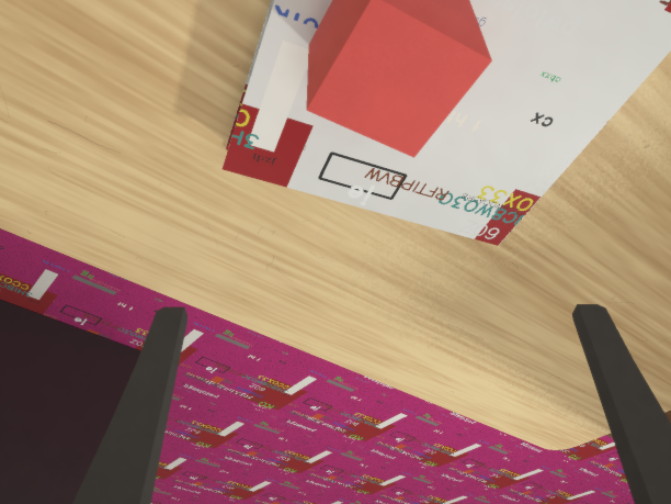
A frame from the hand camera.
What is the true 3D distance from the book at pixel column 489, row 133 to the cube at pixel column 395, row 62? Tell me briefly.
Answer:
Looks like 7.3 cm.
What is the true 3D distance from the surface at column 603, row 99 to the surface at column 29, row 277? Tell me briefly.
Answer:
Looks like 139.1 cm.
What is the true 3D distance from the surface at column 34, row 435 to the surface at column 472, row 21? Tell me briefly.
Answer:
Looks like 140.5 cm.
What is the true 3D distance from the surface at column 64, row 178 to the surface at column 14, row 166? Tell me briefly.
Answer:
Looks like 1.9 cm.
What's the distance to the cube at pixel column 395, row 62 from the camera position? Tell me briefly.
Answer:
Approximately 14.5 cm.
Could you check which is nearer to the camera, the surface at column 29, row 277 or the book at pixel column 489, row 133? Tell me briefly.
Answer:
The book at pixel column 489, row 133, by the look of it.
